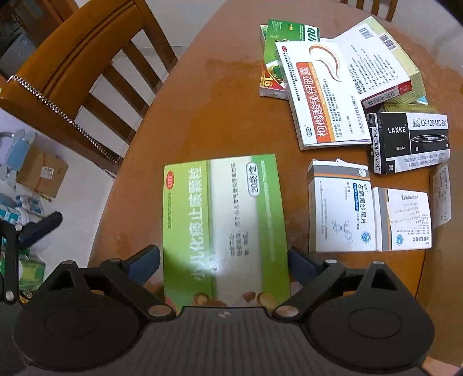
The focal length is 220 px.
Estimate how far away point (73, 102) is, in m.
0.285
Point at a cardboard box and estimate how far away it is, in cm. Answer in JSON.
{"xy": [224, 235], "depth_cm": 14.3}
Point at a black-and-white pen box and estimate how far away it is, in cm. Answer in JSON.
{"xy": [401, 132], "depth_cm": 16.0}
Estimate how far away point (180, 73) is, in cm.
26.8
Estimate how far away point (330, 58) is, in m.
0.183
